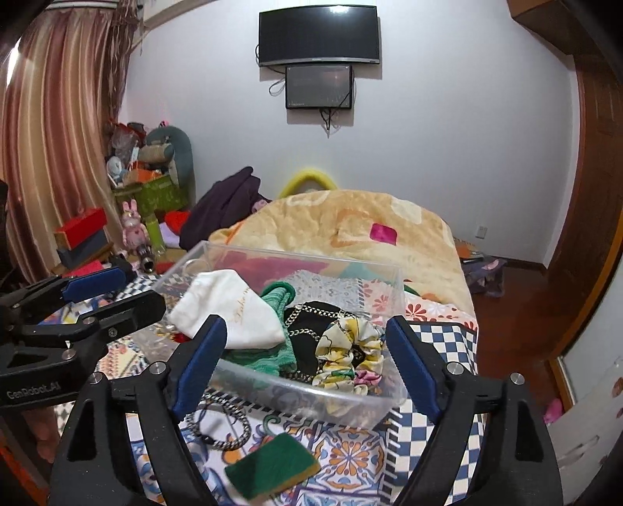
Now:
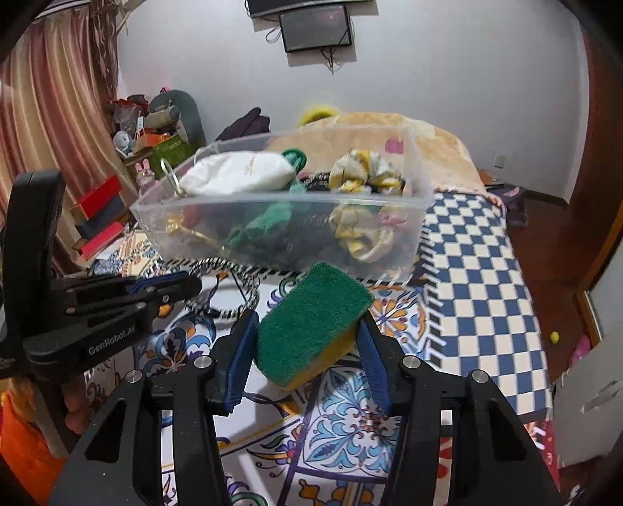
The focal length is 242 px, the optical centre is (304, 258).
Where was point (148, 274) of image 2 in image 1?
[135, 372]
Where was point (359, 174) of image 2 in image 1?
[344, 346]
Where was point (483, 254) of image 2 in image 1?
hidden
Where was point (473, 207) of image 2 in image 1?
[447, 341]
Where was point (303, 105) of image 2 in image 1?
[295, 166]
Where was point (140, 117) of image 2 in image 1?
[136, 147]
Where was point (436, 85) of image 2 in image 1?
[427, 156]
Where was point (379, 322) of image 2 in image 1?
[345, 460]
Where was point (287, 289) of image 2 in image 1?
[270, 425]
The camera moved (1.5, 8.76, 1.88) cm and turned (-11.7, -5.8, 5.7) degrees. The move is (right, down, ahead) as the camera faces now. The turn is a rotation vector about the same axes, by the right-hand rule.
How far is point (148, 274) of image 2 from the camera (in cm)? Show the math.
In image 1: (135, 372)
Lens distortion: too large to triangulate
Depth by eye ≈ 23.5 cm
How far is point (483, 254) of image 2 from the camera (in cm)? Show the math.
In image 1: hidden, so can't triangulate
Depth by eye ≈ 17.0 cm
